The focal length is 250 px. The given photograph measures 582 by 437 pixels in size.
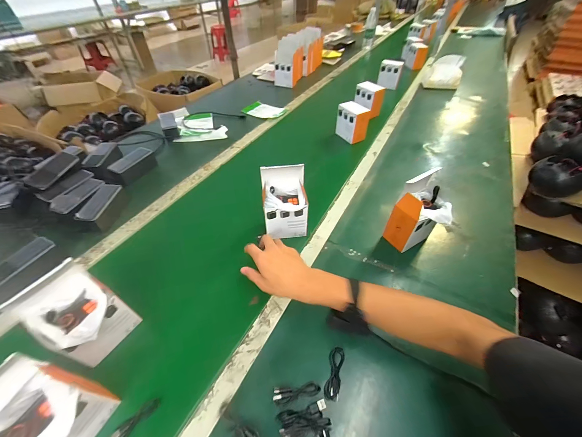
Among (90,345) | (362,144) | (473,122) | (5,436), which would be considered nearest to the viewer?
(5,436)

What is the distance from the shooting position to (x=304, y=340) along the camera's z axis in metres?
0.460

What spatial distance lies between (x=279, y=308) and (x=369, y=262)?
0.738 ft

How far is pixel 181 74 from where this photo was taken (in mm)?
2083

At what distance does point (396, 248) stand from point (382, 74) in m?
1.048

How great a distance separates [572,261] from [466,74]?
1.957 meters

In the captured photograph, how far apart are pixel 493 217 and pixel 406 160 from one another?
0.291m

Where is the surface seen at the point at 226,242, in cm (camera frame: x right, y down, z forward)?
(-15.4, 5.7, 60.4)

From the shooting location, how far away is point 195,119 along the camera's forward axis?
3.308 ft

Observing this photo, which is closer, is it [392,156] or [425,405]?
[425,405]

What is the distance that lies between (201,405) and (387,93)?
1434mm

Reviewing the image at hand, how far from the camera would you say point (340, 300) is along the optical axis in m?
0.393

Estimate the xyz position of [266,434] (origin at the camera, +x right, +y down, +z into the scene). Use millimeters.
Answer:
(-35, 309, 362)

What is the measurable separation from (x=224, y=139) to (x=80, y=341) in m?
0.731

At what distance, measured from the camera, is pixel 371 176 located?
799 millimetres

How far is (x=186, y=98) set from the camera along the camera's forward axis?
5.681 ft

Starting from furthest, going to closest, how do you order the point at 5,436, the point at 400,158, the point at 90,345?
the point at 400,158 → the point at 90,345 → the point at 5,436

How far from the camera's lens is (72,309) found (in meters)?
0.400

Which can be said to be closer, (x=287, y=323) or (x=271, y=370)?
(x=271, y=370)

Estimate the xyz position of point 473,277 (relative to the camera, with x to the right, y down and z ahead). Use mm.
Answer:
(378, 122, 523)

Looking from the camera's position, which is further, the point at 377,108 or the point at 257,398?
the point at 377,108

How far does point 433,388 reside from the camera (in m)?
0.413

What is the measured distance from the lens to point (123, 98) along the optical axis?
177.6 centimetres
